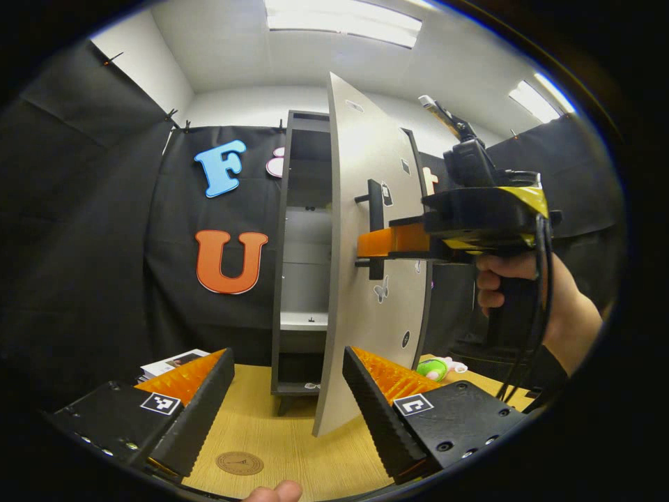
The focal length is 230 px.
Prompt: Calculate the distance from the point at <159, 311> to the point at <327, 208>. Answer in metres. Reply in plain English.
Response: approx 0.852 m

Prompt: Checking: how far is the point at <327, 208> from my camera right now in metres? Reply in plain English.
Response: The camera is 0.787 m from the point at <327, 208>.

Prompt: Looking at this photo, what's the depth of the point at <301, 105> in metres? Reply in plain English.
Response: Maybe 1.396 m.

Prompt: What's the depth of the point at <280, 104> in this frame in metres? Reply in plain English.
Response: Close to 1.369 m.

